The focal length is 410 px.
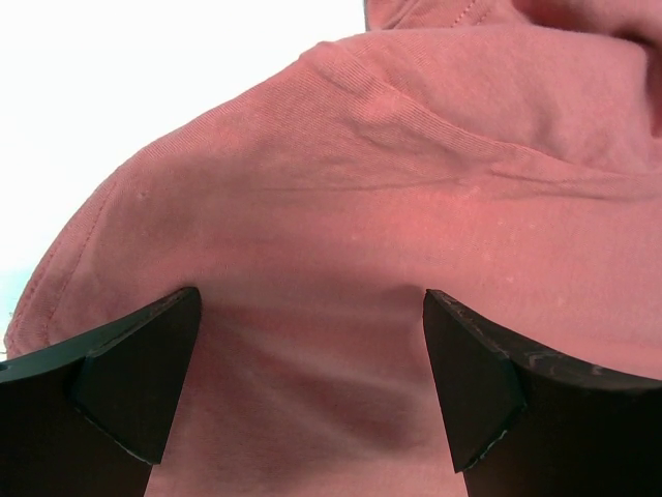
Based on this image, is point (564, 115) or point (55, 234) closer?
point (55, 234)

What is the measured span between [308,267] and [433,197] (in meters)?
0.059

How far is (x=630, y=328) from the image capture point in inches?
7.57

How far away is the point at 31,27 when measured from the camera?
0.133 meters

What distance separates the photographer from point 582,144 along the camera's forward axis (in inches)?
6.67

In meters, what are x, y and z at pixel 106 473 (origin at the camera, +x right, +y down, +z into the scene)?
(-0.048, 0.049, 0.089)

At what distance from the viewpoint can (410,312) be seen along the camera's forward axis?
0.169m

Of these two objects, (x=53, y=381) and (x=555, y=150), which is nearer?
(x=53, y=381)

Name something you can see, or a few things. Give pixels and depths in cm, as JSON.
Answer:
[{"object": "t-shirt", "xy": [362, 208], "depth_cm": 16.0}]

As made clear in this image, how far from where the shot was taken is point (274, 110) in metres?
0.140

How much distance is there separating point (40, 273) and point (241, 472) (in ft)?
0.350

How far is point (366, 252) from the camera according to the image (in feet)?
0.527

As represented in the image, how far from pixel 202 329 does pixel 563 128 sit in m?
0.165

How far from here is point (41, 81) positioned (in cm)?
13.5

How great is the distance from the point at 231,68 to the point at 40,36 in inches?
2.45

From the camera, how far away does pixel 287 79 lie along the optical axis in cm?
13.9

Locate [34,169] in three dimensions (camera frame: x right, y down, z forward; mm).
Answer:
(-99, -28, 137)

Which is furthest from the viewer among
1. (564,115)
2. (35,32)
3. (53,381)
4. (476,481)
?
(564,115)
